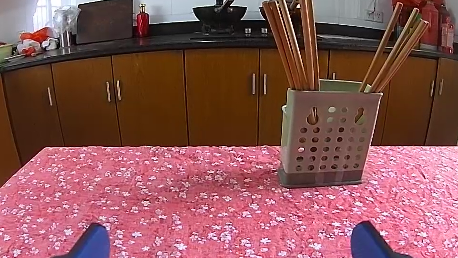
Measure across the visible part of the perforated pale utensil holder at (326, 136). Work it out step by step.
Real size ≈ 15.6 cm
Edges: (327, 185), (333, 80)
Apparent size = sqrt((333 - 327)^2 + (185 - 80)^2) = 105 px
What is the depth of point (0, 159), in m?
1.343
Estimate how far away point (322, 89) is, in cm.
41.5
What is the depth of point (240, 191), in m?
0.410
